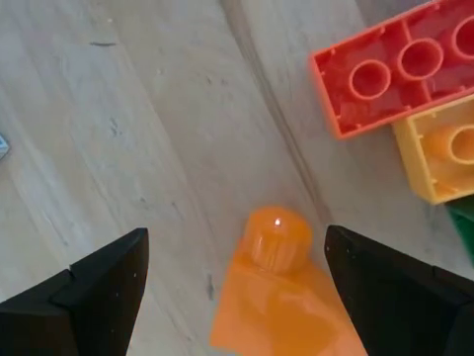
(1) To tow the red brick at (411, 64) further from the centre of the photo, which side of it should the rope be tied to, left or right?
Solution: right
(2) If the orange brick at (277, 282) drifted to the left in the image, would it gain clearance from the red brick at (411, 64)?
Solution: yes
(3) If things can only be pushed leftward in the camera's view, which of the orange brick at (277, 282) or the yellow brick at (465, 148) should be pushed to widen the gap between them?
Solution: the orange brick
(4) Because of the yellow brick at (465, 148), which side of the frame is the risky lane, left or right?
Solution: right
